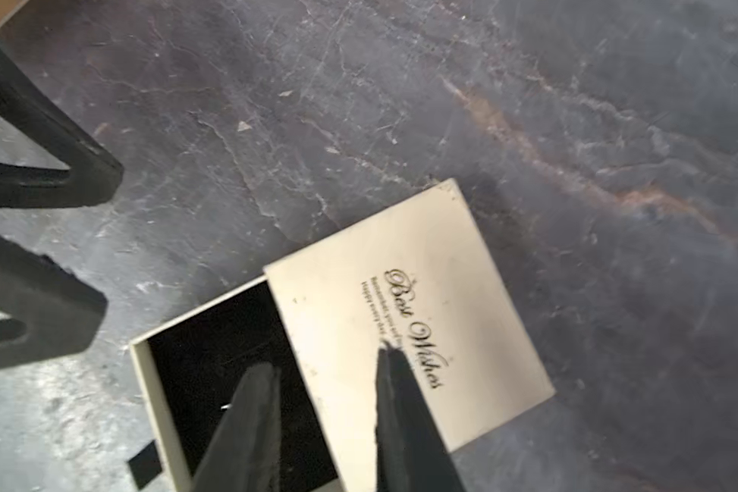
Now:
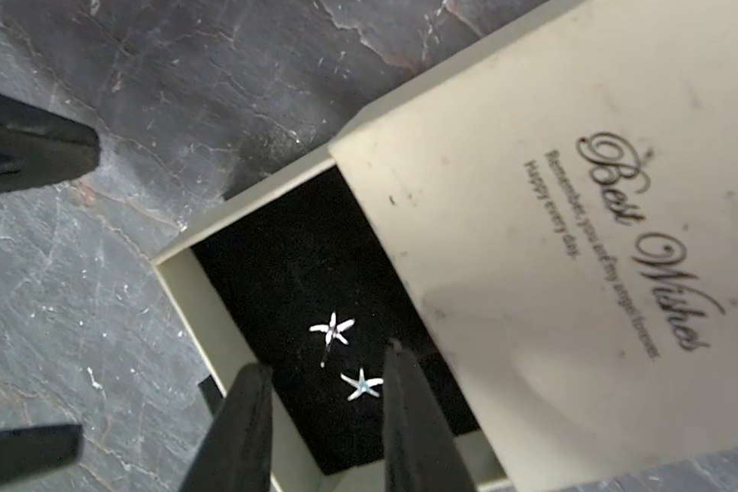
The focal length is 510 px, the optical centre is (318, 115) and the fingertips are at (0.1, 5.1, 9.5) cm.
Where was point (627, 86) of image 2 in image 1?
[404, 247]
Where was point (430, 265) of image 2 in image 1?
[311, 340]
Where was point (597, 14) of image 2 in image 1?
[393, 213]
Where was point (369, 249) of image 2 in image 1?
[270, 345]
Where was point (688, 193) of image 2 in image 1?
[430, 301]
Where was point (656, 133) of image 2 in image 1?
[416, 271]
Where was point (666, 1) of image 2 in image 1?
[418, 213]
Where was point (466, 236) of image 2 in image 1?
[330, 322]
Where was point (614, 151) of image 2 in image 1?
[400, 279]
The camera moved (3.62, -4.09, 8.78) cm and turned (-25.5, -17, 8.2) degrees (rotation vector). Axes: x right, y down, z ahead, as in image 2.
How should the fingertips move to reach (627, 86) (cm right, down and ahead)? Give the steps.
In image 1: (404, 247)
Lens distortion: small, but non-square pixels can throw off triangulation
Depth by eye ≈ 8.4 cm
Right of the camera = (x − centre x) × depth ÷ focal length = (627 − 318) × 8.4 ÷ 510 = 5.1 cm
Down from the camera = (y − centre y) × depth ÷ focal length = (86 − 115) × 8.4 ÷ 510 = -0.5 cm
Offset = (right, down, depth) − fingertips = (5.1, -0.5, 8.4) − (0.1, 5.1, 9.5) = (5.0, -5.6, -1.1) cm
Between the fingers? no
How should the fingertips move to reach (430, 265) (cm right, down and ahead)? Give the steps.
In image 1: (311, 340)
Lens distortion: small, but non-square pixels can throw off triangulation
Depth by eye ≈ 10.0 cm
Right of the camera ≈ 2.2 cm
Down from the camera ≈ 2.7 cm
Offset = (right, down, depth) − fingertips = (2.2, 2.7, 10.0) − (0.1, 5.1, 9.5) = (2.1, -2.4, 0.5) cm
Between the fingers? no
